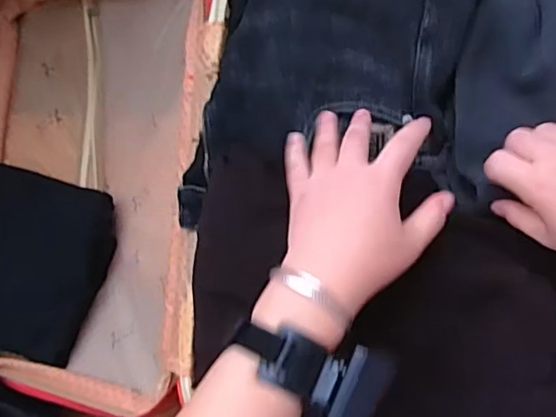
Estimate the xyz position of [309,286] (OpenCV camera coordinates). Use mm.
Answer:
(20, 48, 343)

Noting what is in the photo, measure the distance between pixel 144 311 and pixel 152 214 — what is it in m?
0.11

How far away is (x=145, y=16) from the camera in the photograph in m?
0.63

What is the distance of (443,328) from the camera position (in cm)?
44.9

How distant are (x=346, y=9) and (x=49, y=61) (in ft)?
1.39

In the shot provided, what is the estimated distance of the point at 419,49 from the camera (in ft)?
1.48

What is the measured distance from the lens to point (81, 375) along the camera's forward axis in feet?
2.06

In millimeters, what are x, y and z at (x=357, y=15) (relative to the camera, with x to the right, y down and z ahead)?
(69, -166, 469)

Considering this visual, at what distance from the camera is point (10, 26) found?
707mm

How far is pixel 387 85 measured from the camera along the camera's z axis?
18.50 inches

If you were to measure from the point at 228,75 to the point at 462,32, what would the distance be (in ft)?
0.67

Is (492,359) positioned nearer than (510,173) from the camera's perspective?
No

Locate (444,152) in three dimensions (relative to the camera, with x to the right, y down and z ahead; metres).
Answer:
(0.148, -0.050, 0.479)

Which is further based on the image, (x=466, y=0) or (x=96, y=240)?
(x=96, y=240)

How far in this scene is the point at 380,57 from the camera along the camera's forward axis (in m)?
0.47

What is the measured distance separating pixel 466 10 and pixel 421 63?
2.23 inches

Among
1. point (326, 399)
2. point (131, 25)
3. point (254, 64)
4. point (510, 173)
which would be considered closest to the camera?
point (326, 399)

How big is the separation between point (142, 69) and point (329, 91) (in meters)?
0.26

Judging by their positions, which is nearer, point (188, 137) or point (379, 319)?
point (379, 319)

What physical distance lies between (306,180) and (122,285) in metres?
0.34

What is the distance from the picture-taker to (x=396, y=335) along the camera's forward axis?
0.46 metres

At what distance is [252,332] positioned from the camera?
33.4 cm

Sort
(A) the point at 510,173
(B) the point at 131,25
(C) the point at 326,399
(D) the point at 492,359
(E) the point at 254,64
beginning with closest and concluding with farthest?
(C) the point at 326,399 < (A) the point at 510,173 < (D) the point at 492,359 < (E) the point at 254,64 < (B) the point at 131,25
